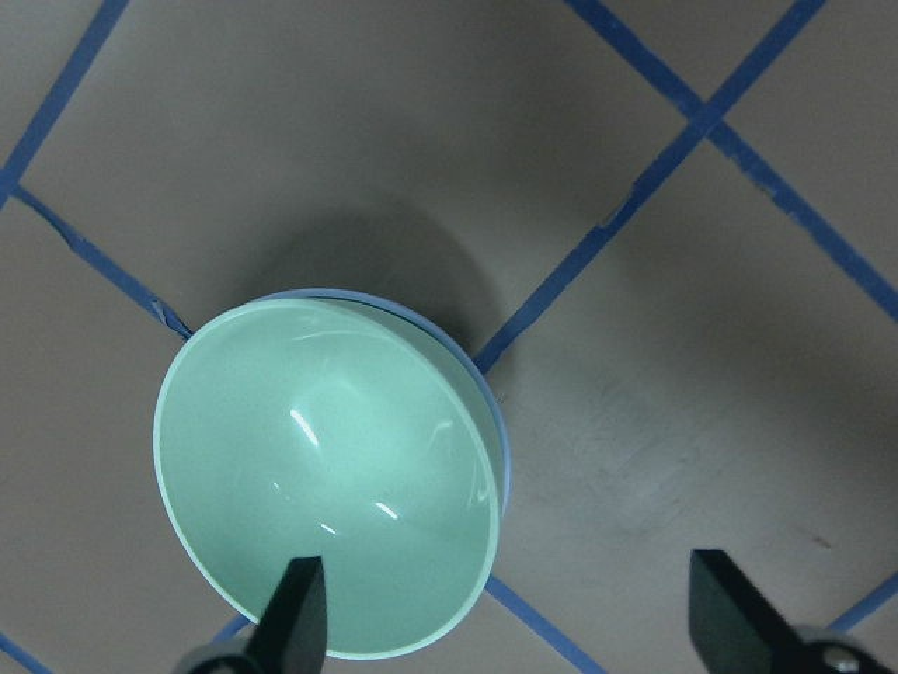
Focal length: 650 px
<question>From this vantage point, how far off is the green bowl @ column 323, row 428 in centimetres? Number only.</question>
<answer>33.0</answer>
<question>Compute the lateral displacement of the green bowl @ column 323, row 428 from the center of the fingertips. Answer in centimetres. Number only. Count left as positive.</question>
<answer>7.9</answer>
